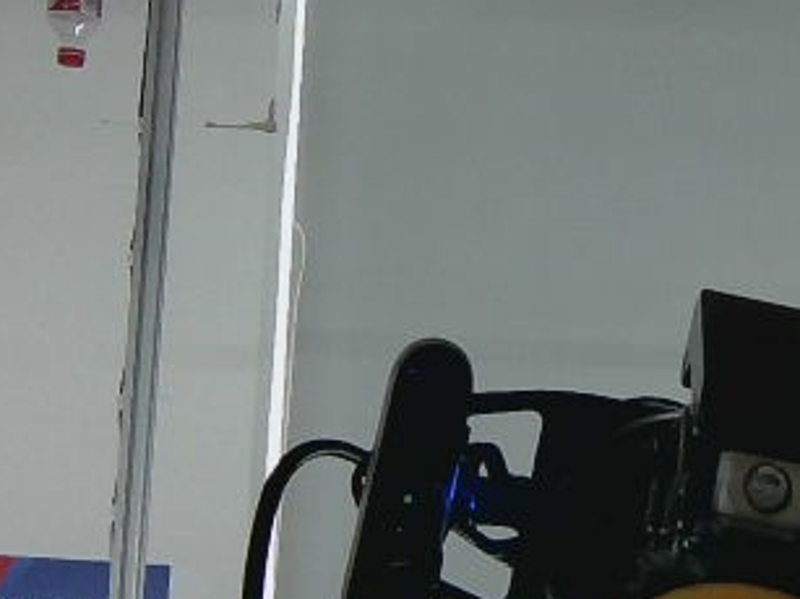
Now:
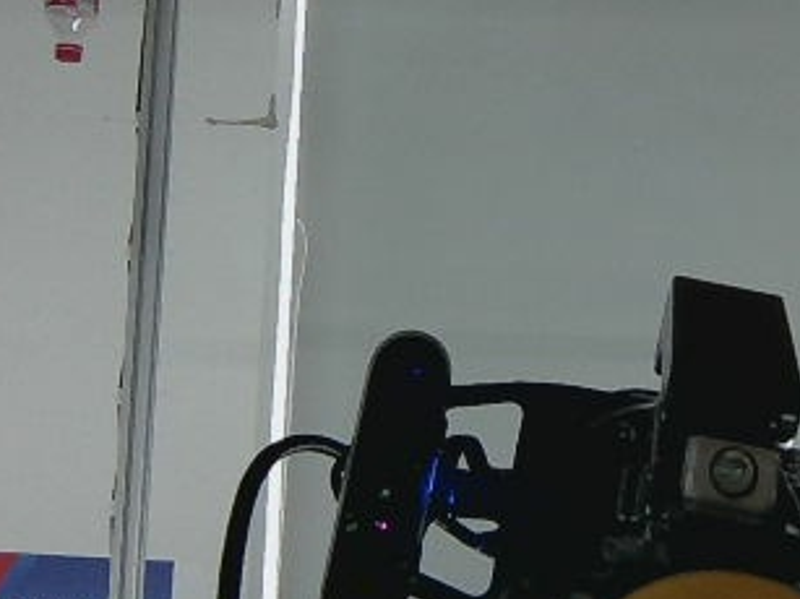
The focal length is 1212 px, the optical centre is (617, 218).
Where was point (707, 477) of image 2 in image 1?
[741, 493]
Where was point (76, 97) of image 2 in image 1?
[78, 101]
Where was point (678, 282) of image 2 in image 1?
[706, 296]
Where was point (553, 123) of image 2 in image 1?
[553, 129]
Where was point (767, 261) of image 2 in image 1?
[765, 268]
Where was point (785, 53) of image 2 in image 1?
[785, 60]
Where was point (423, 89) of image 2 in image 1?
[423, 94]
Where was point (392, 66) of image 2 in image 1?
[391, 71]
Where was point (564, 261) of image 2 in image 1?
[562, 267]
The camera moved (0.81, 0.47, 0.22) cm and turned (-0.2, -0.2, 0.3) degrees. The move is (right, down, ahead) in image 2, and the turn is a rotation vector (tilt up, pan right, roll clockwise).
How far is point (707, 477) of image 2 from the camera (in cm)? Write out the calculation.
Same point in image 1: (741, 493)
Lens distortion: small
With the camera's turn undone = (741, 493) rotated by (0.2, 0.2, -0.3) degrees = (747, 488)
Shift in x = 747 - 707 = 40 px
Pixels from centre = 747 - 617 = 130 px
Depth = (focal length * move right - pixels from centre * move ahead) / shift = (1212 * 0.81 - 130 * 0.22) / 40 = (981.72 - 28.6) / 40 = 953.12 / 40 = 23.8 cm
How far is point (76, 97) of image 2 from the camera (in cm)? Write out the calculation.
Same point in image 1: (78, 101)
Lens distortion: small
With the camera's turn undone = (78, 101) rotated by (0.2, 0.2, -0.3) degrees = (82, 100)
Shift in x = 82 - 76 = 6 px, too small to triangulate
Depth ~ 259.3 cm
